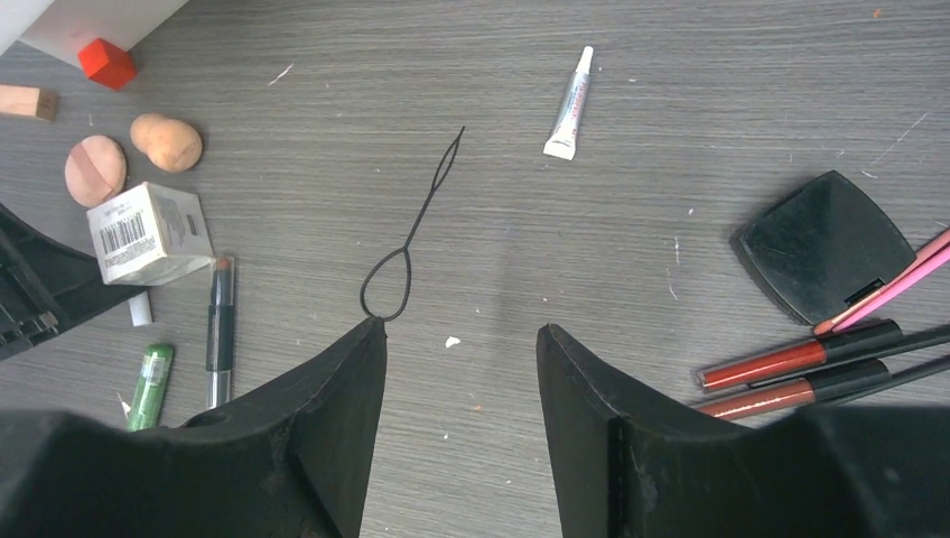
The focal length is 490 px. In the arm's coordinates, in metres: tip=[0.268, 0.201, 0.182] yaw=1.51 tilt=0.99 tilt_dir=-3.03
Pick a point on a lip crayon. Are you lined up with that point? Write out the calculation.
Lip crayon: pixel (836, 346)
Going straight down, the gripper lands at: (531, 327)
Gap right in the picture ≈ 0.167 m
Gap up in the picture ≈ -0.011 m
Picture right, in the arm's axes = (cos(yaw), sin(yaw)) = (cos(1.51), sin(1.51)) = (0.061, 0.998)
Picture up, in the arm's axes = (-sin(yaw), cos(yaw)) = (-0.998, 0.061)
Move = gap right × picture right + gap up × picture up = 0.167 × (0.061, 0.998) + (-0.011) × (-0.998, 0.061) = (0.021, 0.166) m
Goal = tip + move = (0.268, 0.201) + (0.021, 0.166) = (0.289, 0.367) m
Distance to move = √(0.021² + 0.166²) = 0.167 m
Lined up (within 0.02 m)? 0.167 ≥ 0.02, so no
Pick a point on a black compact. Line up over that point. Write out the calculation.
Black compact: pixel (822, 249)
Going straight down, the gripper lands at: (531, 327)
Gap right in the picture ≈ 0.160 m
Gap up in the picture ≈ 0.041 m
Picture right, in the arm's axes = (cos(yaw), sin(yaw)) = (cos(1.51), sin(1.51)) = (0.061, 0.998)
Picture up, in the arm's axes = (-sin(yaw), cos(yaw)) = (-0.998, 0.061)
Move = gap right × picture right + gap up × picture up = 0.160 × (0.061, 0.998) + 0.041 × (-0.998, 0.061) = (-0.031, 0.162) m
Goal = tip + move = (0.268, 0.201) + (-0.031, 0.162) = (0.237, 0.363) m
Distance to move = √((-0.031)² + 0.162²) = 0.165 m
Lined up before moving (within 0.02 m)? 0.165 ≥ 0.02, so no
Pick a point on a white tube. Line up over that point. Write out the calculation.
White tube: pixel (562, 142)
Going straight down, the gripper lands at: (531, 327)
Gap right in the picture ≈ 0.024 m
Gap up in the picture ≈ 0.117 m
Picture right, in the arm's axes = (cos(yaw), sin(yaw)) = (cos(1.51), sin(1.51)) = (0.061, 0.998)
Picture up, in the arm's axes = (-sin(yaw), cos(yaw)) = (-0.998, 0.061)
Move = gap right × picture right + gap up × picture up = 0.024 × (0.061, 0.998) + 0.117 × (-0.998, 0.061) = (-0.115, 0.031) m
Goal = tip + move = (0.268, 0.201) + (-0.115, 0.031) = (0.153, 0.232) m
Distance to move = √((-0.115)² + 0.031²) = 0.119 m
Lined up before moving (within 0.02 m)? 0.119 ≥ 0.02, so no
